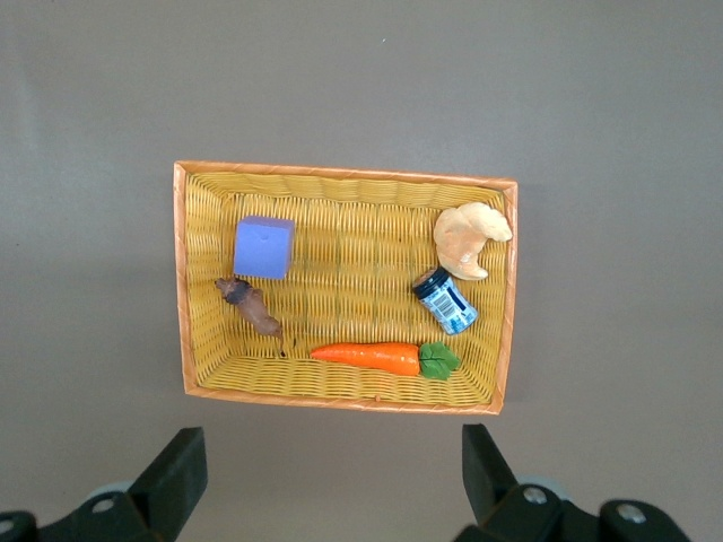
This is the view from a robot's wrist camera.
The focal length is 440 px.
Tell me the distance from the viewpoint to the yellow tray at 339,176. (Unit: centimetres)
49.2 centimetres
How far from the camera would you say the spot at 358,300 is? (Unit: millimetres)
578 millimetres
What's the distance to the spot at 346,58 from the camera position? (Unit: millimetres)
537 millimetres
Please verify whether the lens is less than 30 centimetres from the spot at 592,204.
No
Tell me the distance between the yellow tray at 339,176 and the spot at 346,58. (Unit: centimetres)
16.4 centimetres
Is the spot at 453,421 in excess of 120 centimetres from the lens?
No
